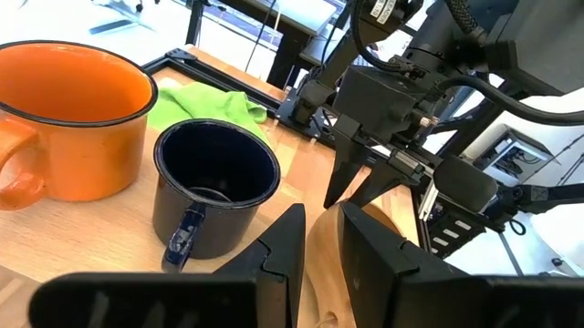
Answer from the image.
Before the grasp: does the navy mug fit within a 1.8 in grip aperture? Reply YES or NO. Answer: NO.
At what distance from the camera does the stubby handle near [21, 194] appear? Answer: About 8.6 in.
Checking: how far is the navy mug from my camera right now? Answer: About 12.0 in.
